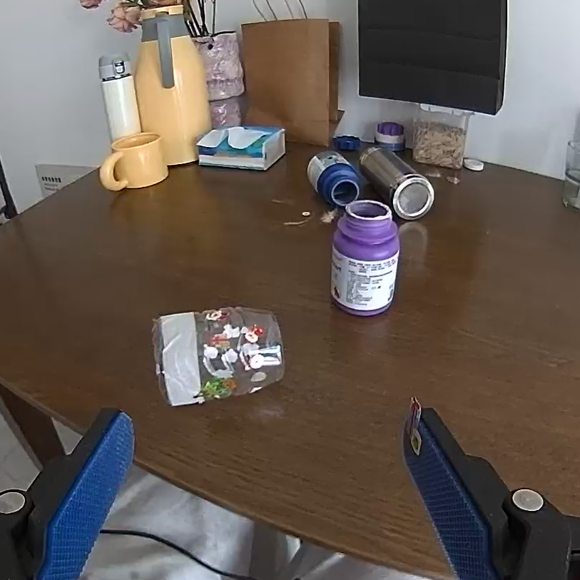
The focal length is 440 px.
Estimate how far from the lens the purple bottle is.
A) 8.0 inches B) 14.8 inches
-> B)
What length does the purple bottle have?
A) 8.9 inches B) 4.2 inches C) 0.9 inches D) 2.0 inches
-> B)
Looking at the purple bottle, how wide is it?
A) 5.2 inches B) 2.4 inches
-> B)
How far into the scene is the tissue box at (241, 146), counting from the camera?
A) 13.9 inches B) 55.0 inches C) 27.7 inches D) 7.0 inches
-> C)
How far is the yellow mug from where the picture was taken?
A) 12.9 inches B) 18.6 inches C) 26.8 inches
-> C)
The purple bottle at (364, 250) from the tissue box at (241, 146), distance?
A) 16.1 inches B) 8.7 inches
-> A)
